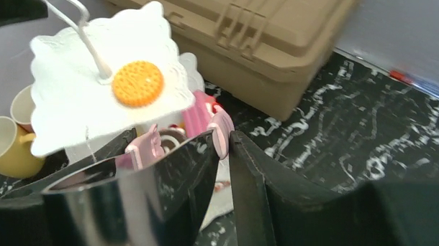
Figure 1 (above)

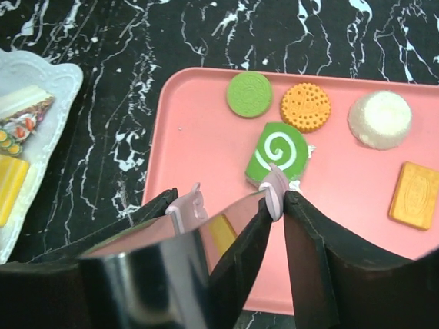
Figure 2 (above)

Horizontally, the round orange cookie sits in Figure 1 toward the left.
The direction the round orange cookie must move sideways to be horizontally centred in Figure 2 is left.
